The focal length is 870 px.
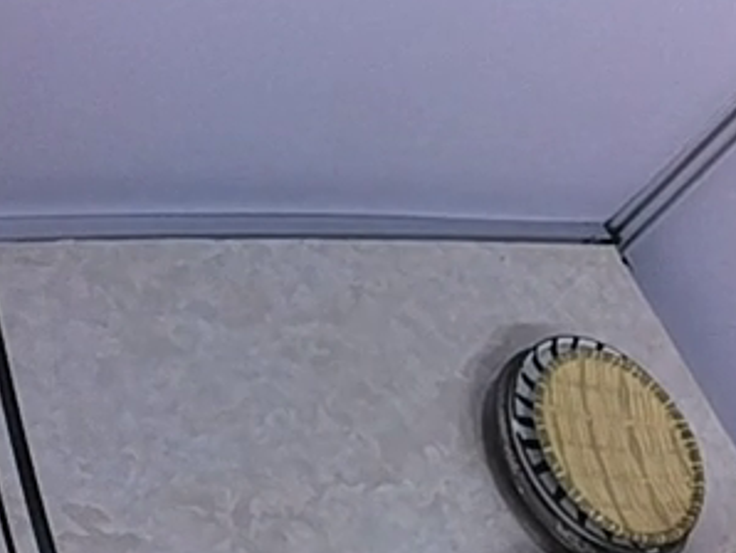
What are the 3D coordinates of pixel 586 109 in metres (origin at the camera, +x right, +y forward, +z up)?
(0.201, 0.789, 0.157)

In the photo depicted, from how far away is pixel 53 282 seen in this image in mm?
551

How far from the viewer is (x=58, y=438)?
0.482 m

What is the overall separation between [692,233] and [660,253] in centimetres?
5.0

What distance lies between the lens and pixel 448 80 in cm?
67.2

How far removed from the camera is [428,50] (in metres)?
0.630

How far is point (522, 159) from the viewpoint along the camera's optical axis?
817 millimetres

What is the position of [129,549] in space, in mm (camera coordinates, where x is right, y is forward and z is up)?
(-135, 461, -150)

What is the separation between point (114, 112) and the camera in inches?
21.53

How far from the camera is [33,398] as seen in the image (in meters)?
0.490

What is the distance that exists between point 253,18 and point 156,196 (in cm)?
16.8

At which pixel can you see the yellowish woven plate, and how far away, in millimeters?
[606,445], 681 millimeters

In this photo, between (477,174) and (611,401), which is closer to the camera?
(611,401)

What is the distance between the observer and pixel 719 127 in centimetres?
91.6

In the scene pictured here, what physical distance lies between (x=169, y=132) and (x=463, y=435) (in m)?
0.309

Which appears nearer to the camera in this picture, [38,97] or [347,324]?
[38,97]

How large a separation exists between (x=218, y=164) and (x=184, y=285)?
0.096 metres

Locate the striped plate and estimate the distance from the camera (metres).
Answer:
(527, 433), 0.650 metres

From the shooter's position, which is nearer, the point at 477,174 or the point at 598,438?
the point at 598,438
